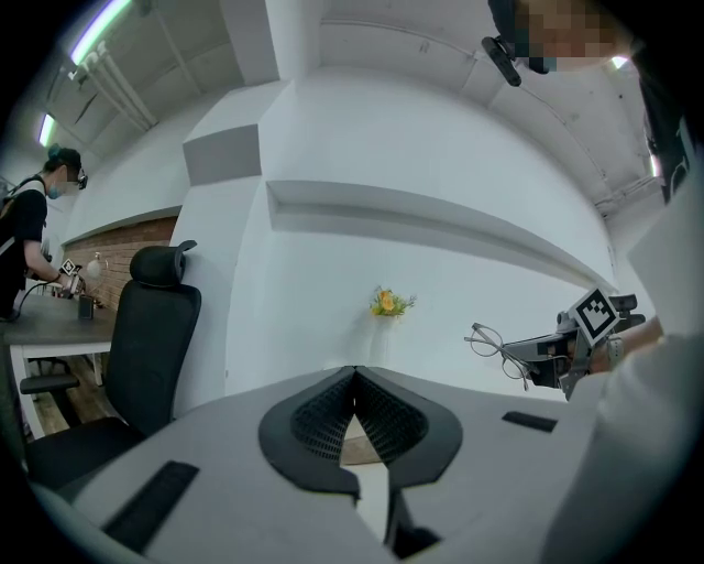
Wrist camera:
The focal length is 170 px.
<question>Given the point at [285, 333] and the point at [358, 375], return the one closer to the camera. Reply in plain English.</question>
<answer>In the depth comparison of the point at [285, 333] and the point at [358, 375], the closer one is the point at [358, 375].</answer>
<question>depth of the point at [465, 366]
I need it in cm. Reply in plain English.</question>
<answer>The point at [465, 366] is at a depth of 67.3 cm.</answer>
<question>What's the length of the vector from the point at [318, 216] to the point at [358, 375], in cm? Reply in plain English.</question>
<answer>The distance of the point at [318, 216] from the point at [358, 375] is about 75.8 cm.</answer>
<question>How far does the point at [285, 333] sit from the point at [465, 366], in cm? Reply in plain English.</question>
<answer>The actual distance between the point at [465, 366] and the point at [285, 333] is close to 85.8 cm.</answer>
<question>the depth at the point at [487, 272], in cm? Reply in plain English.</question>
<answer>The point at [487, 272] appears at a camera distance of 77.0 cm.</answer>
